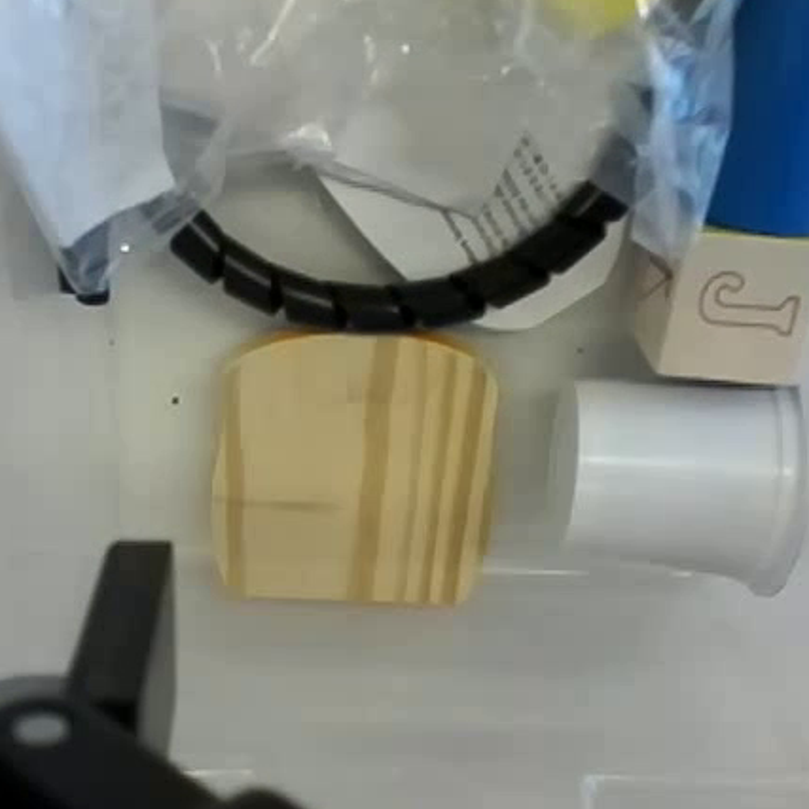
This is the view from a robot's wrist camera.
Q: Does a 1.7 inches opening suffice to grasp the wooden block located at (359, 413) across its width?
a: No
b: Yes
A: a: No
